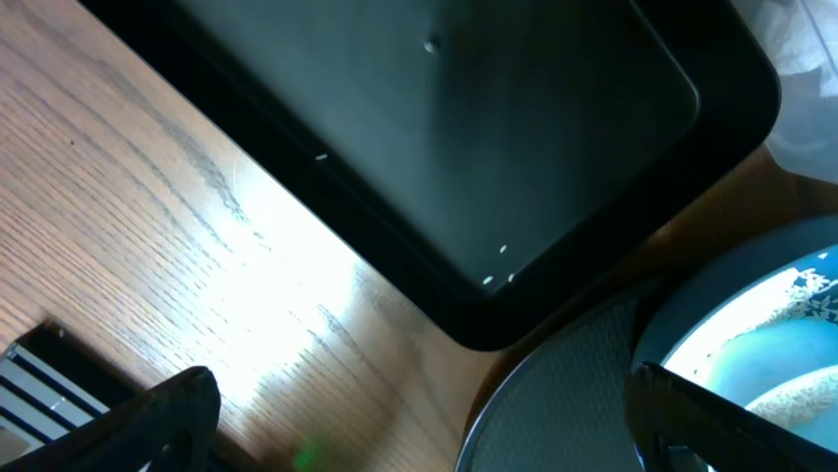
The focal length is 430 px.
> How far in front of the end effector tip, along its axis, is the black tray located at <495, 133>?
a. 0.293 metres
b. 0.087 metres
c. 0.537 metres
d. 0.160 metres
d
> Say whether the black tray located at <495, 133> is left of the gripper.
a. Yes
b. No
b
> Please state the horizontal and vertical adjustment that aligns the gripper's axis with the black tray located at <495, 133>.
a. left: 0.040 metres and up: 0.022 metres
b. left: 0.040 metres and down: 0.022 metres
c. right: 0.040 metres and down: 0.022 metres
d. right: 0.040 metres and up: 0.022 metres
d
